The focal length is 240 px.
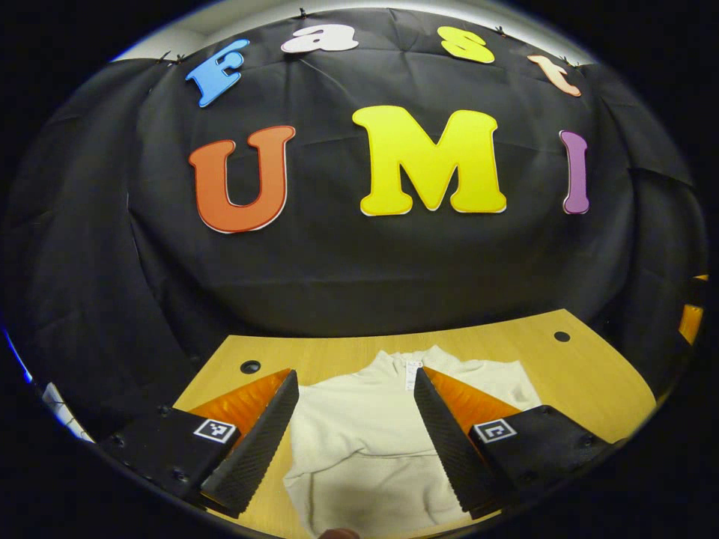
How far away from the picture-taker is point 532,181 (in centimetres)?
37.1

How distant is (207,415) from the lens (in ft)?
0.204

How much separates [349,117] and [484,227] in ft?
1.145

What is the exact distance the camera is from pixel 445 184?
384 mm

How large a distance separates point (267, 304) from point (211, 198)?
29.0cm

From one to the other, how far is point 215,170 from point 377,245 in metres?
0.388

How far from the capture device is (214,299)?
486mm

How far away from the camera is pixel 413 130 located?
1.161 ft

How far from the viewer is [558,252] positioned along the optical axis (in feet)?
1.383

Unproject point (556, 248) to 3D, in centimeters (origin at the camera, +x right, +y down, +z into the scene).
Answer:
(45.9, -5.9, 41.8)

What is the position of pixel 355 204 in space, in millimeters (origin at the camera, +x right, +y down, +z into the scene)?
(-7, -131, 413)

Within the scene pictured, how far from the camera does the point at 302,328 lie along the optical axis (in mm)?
504

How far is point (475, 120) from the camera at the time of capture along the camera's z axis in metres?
0.333

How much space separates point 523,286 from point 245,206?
62.6 centimetres

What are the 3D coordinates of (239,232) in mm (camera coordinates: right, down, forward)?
(-244, -86, 439)

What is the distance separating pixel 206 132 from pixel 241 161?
15.0 cm

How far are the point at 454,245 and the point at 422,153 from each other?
202 millimetres

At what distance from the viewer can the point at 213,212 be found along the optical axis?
43.0 centimetres
